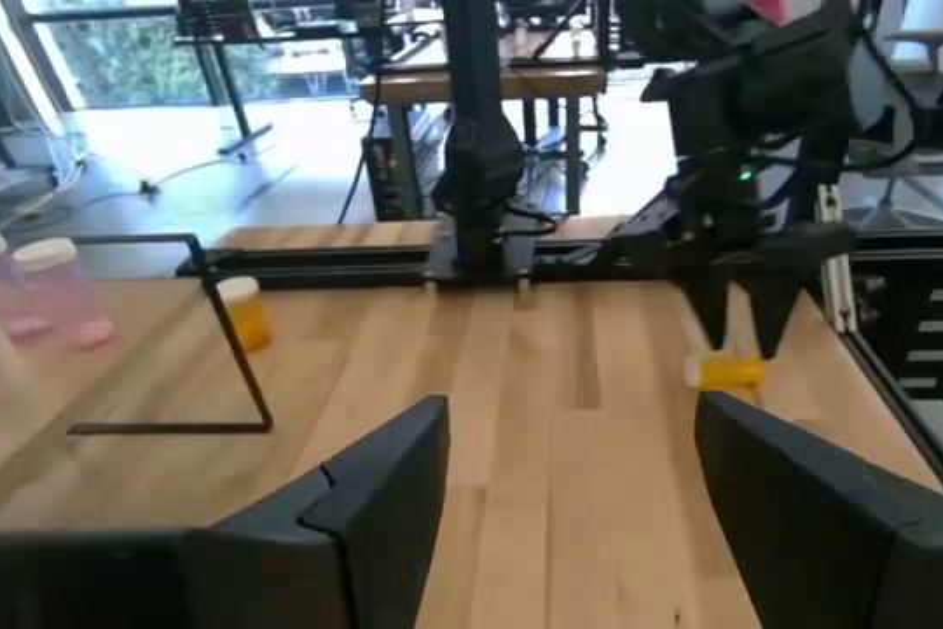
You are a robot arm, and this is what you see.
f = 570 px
The gripper backs away from the bottle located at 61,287 by moving to the right.
In the image, the sideways direction toward the white cap located at 37,255 for the gripper is left.
